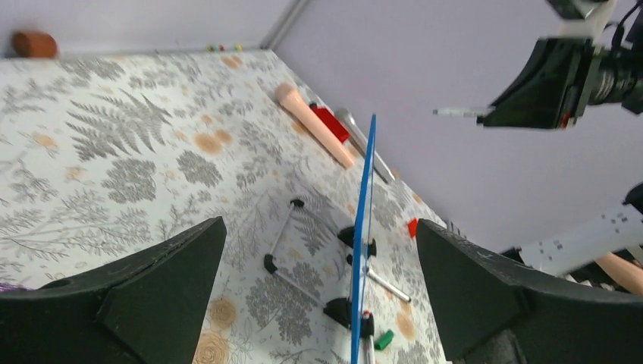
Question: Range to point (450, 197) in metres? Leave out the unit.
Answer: 0.954

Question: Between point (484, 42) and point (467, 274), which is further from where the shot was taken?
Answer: point (484, 42)

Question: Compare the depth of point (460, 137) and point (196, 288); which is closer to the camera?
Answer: point (196, 288)

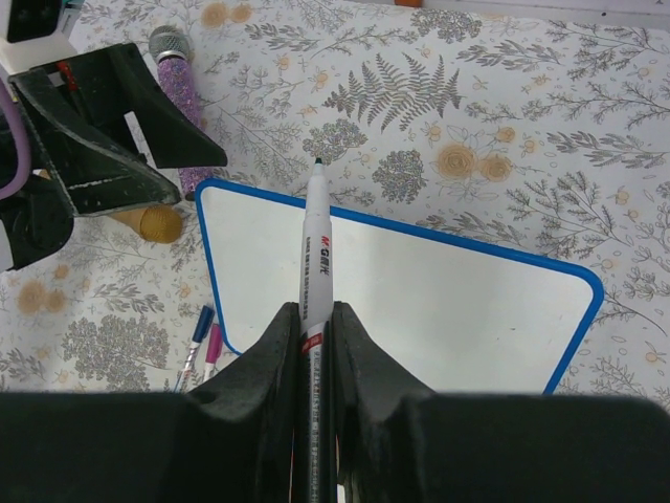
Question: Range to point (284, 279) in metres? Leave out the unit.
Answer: 0.379

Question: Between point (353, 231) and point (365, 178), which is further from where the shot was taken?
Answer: point (365, 178)

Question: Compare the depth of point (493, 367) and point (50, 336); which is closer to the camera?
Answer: point (493, 367)

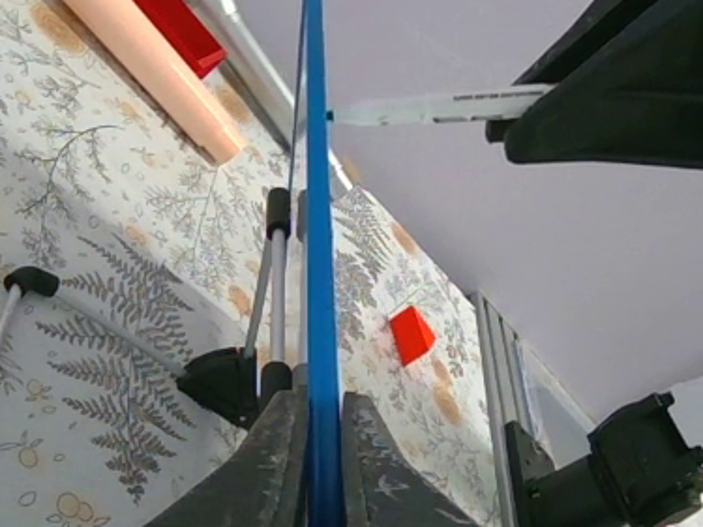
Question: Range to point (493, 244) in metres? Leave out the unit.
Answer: 0.901

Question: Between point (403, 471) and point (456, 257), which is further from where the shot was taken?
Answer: point (456, 257)

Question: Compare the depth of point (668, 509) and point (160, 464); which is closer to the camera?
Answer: point (160, 464)

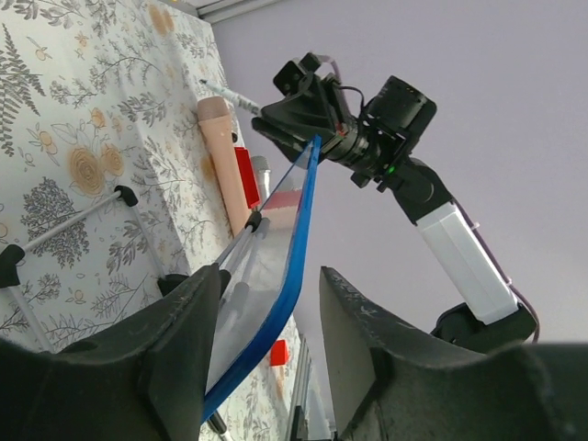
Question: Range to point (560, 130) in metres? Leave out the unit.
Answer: 0.765

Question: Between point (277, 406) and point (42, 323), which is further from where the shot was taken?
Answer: point (277, 406)

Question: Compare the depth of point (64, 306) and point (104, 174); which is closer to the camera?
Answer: point (64, 306)

